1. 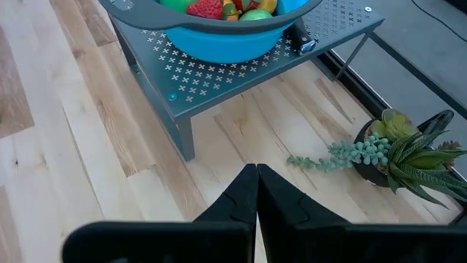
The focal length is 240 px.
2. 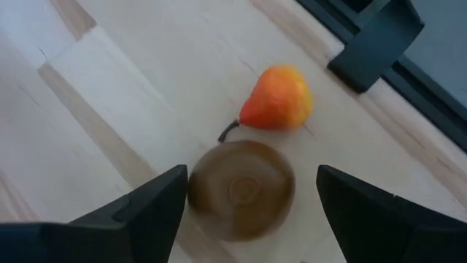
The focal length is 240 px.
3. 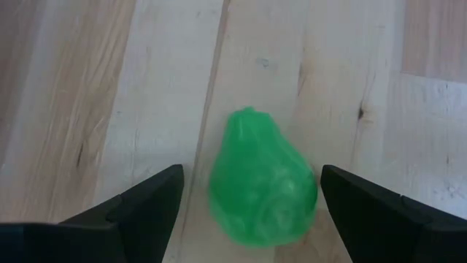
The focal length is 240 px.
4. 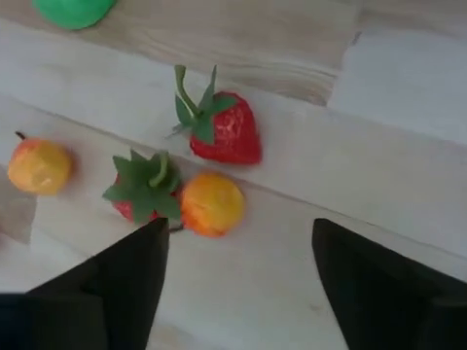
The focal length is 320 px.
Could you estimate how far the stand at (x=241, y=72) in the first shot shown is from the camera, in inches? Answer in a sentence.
The stand at (x=241, y=72) in the first shot shown has a depth from the camera of 10.5 inches.

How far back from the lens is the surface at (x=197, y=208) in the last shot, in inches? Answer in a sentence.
The estimated depth of the surface at (x=197, y=208) in the last shot from the camera is 5.4 inches.

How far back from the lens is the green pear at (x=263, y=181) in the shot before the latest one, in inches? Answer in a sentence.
Along the camera's viewing axis, the green pear at (x=263, y=181) in the shot before the latest one is 3.7 inches out.

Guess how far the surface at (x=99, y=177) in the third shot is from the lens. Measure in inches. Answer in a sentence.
The camera is separated from the surface at (x=99, y=177) in the third shot by 4.2 inches.

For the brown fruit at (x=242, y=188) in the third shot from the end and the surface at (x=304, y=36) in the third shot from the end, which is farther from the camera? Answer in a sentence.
Between the brown fruit at (x=242, y=188) in the third shot from the end and the surface at (x=304, y=36) in the third shot from the end, the object deeper in the scene is the surface at (x=304, y=36) in the third shot from the end.

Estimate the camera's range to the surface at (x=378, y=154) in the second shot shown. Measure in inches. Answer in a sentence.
The distance between the camera and the surface at (x=378, y=154) in the second shot shown comes out to 4.9 inches.

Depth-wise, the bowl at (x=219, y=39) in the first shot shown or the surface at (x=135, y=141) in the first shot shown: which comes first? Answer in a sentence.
Of the bowl at (x=219, y=39) in the first shot shown and the surface at (x=135, y=141) in the first shot shown, the shallower in depth is the bowl at (x=219, y=39) in the first shot shown.

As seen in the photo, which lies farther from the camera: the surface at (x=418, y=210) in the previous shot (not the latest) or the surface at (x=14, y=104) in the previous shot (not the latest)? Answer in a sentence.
Between the surface at (x=418, y=210) in the previous shot (not the latest) and the surface at (x=14, y=104) in the previous shot (not the latest), the more distant from the lens is the surface at (x=14, y=104) in the previous shot (not the latest).

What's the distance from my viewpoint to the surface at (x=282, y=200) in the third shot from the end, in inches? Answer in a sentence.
The estimated depth of the surface at (x=282, y=200) in the third shot from the end from the camera is 4.1 inches.

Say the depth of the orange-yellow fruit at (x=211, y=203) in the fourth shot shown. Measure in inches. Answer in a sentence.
The photo places the orange-yellow fruit at (x=211, y=203) in the fourth shot shown at a depth of 5.4 inches.

